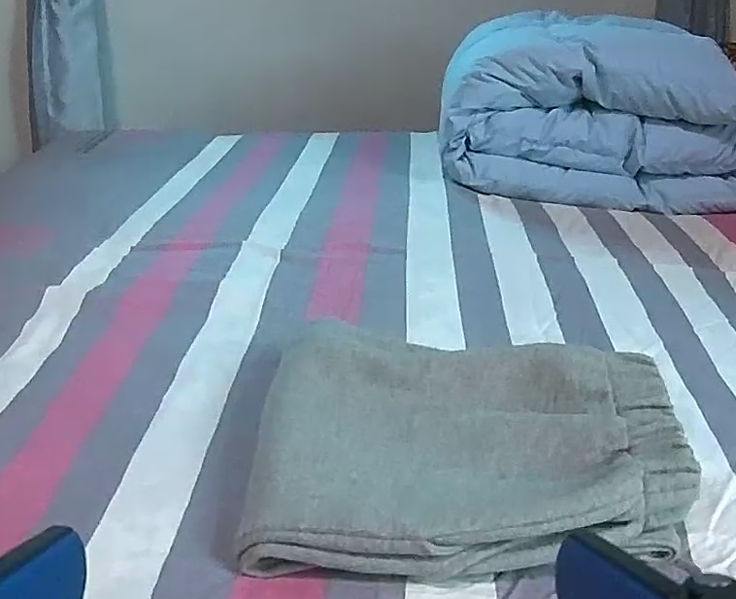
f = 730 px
Question: Tell me whether the spot at (303, 447) is closer to the camera than the puffy light-blue quilt at pixel (605, 114).
Answer: yes

Question: Depth reading at the grey knitted pants at pixel (464, 459)? (Unit: centimetres) Just the number.
Answer: 46.9

Question: Is the distance from the camera to the spot at (351, 110) greater than the distance to the spot at (445, 158)?
Answer: yes

Question: Find the distance between the grey knitted pants at pixel (464, 459) and the puffy light-blue quilt at pixel (605, 114). (Unit: centimetres) Just the number.
Answer: 77.7

Question: Give me the depth of the spot at (404, 138). (Unit: centimetres) Just the number.
Answer: 144.5

Question: What's the distance to the spot at (679, 482) from the camera position? (Unit: centimetres) Just the number.
Answer: 41.6

Question: Work out how far the spot at (445, 158) is from the spot at (404, 138). (Unit: centimetres) Just the number.
Answer: 34.8

Question: camera distance: the spot at (422, 163) less than the spot at (87, 482)?
Answer: no

